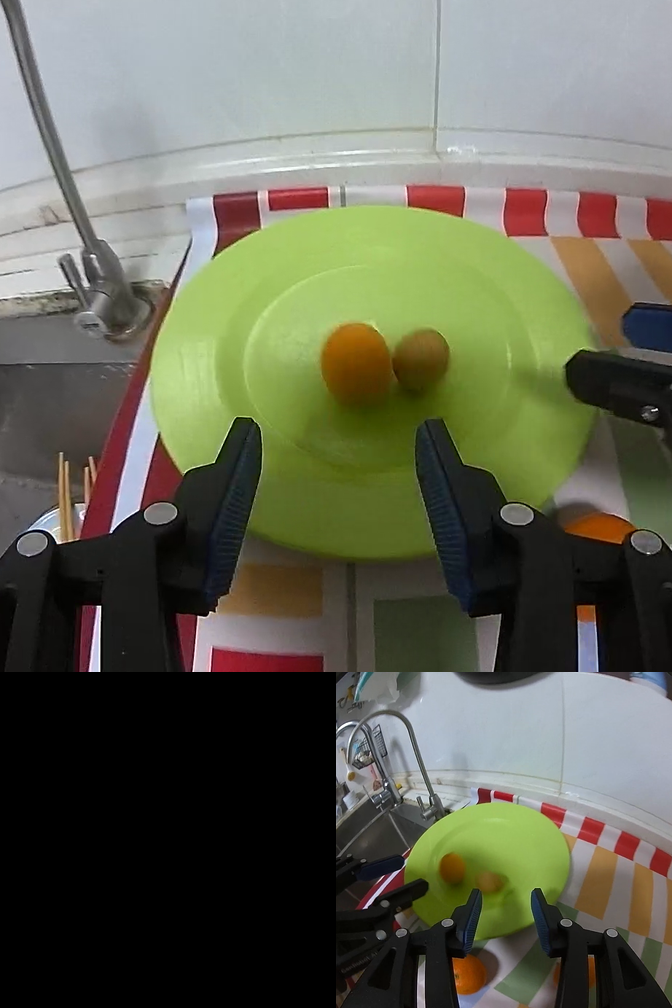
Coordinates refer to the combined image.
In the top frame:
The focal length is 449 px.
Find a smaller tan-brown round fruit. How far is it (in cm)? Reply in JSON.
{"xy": [419, 357], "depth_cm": 19.1}
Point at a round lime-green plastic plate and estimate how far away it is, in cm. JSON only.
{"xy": [489, 287], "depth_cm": 24.3}
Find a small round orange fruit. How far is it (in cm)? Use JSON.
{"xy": [355, 365], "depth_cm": 18.4}
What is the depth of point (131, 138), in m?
0.281
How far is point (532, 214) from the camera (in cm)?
30.1
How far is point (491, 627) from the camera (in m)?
0.128
